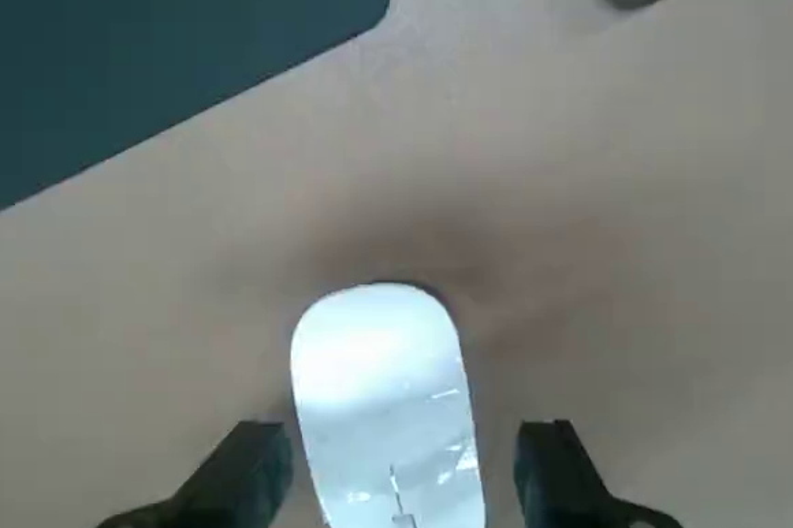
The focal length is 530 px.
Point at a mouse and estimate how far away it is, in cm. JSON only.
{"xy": [380, 396], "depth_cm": 17.5}
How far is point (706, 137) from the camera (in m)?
0.170
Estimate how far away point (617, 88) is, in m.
0.167
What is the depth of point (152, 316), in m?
0.190
